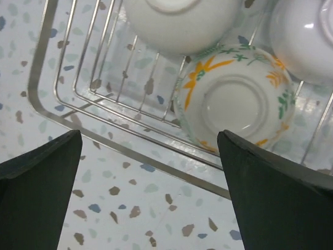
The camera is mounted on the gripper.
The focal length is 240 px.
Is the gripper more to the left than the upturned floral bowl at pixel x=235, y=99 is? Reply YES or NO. YES
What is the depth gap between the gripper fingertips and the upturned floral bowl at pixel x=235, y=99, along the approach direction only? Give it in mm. Roughly 55 mm
